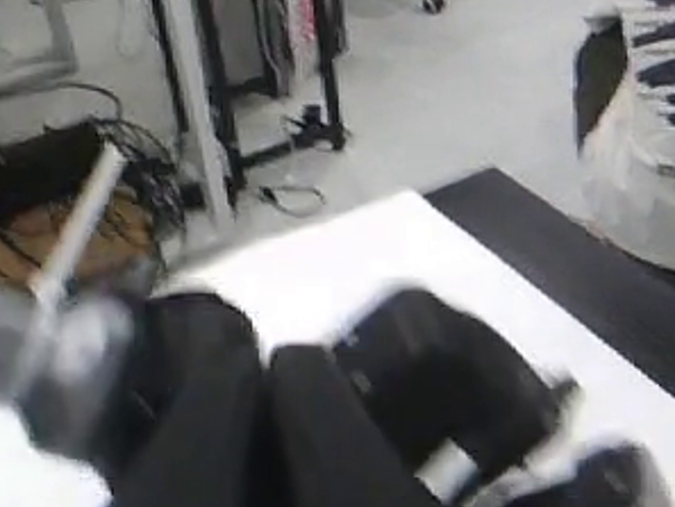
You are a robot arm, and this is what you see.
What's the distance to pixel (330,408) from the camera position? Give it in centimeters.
10.2 centimeters.

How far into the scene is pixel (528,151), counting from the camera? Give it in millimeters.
2328 millimeters.

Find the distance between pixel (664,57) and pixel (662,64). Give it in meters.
0.010 meters.

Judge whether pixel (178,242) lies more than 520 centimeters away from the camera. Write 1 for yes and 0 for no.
0

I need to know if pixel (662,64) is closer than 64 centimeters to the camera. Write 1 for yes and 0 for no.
0

